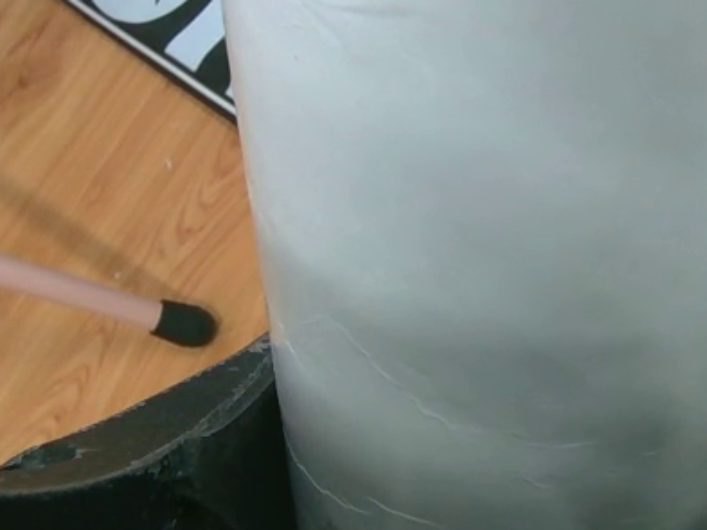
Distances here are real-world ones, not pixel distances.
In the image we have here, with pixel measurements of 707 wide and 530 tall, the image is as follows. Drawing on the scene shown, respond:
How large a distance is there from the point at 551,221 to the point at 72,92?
19.03 inches

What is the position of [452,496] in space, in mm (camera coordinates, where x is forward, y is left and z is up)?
(82, -10, -24)

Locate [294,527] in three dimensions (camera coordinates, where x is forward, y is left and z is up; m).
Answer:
(0.114, 0.007, -0.036)

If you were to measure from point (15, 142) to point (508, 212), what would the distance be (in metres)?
0.498

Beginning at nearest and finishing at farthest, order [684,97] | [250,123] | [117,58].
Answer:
1. [684,97]
2. [250,123]
3. [117,58]

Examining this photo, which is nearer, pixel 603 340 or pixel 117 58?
pixel 603 340

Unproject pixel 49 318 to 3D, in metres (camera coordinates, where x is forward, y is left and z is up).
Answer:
(0.452, 0.155, -0.027)

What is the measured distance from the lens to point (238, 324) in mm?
394

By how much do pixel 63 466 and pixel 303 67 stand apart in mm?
41

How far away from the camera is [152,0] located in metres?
0.472

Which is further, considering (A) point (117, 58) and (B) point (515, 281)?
(A) point (117, 58)

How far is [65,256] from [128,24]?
13.6 centimetres

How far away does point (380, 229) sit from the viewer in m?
0.069

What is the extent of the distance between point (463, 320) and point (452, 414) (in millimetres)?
11

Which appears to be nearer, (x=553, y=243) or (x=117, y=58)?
(x=553, y=243)

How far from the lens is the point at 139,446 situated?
3.29 inches

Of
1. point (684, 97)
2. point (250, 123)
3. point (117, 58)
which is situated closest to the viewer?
point (684, 97)

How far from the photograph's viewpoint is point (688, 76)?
55 mm

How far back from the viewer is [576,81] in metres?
0.056

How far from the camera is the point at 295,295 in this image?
0.270ft

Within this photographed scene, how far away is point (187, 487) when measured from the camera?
81 millimetres

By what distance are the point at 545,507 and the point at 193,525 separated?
0.114 feet

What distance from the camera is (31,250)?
1.556 ft
